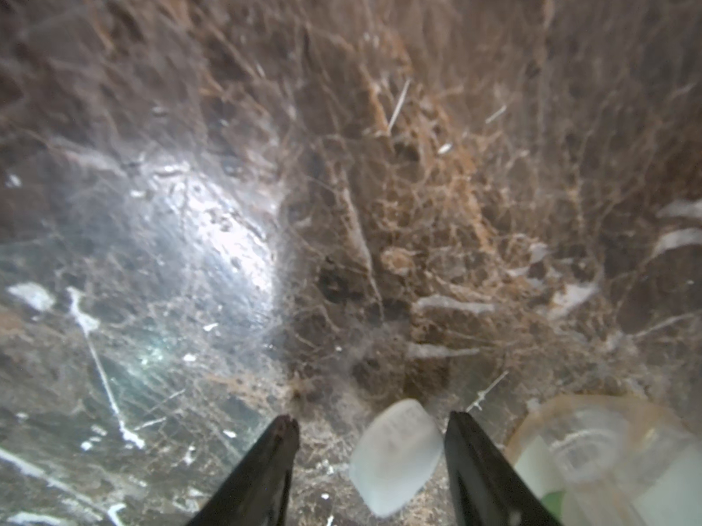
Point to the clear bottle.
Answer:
[600, 451]

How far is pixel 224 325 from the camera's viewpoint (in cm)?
8.8

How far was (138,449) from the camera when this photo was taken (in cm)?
11.4

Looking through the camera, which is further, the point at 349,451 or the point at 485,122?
the point at 349,451

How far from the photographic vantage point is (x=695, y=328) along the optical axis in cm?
8.6

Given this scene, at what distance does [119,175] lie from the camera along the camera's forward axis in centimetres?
7.0

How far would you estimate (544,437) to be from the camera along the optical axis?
0.305 ft

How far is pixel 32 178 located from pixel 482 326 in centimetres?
11.7

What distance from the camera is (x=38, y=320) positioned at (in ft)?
0.290

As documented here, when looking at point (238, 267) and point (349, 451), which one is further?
point (349, 451)

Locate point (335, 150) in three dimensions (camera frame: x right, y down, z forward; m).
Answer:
(-0.003, -0.023, 0.066)

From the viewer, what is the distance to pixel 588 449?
8.3cm

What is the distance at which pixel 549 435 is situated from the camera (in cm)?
9.2

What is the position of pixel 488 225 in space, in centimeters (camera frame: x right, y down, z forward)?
(3.5, -0.9, 7.3)

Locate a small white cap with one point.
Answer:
(398, 455)

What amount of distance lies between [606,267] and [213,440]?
0.139 m

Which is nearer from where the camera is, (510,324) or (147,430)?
(510,324)

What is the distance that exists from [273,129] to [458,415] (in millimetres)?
91

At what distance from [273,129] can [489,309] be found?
73 mm
